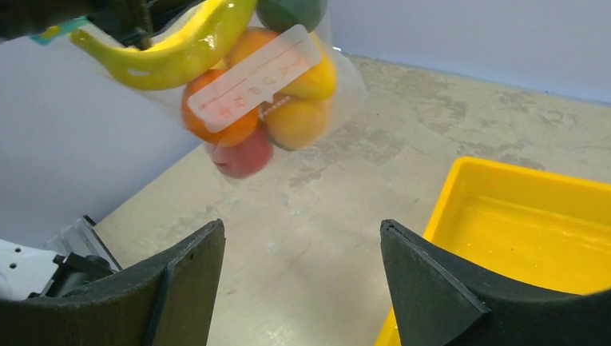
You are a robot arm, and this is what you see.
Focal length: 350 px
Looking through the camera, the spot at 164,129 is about 73.5 cm away.
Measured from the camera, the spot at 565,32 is 57.0 cm away.
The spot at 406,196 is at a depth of 53.8 cm.
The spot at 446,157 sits 57.3 cm from the camera.
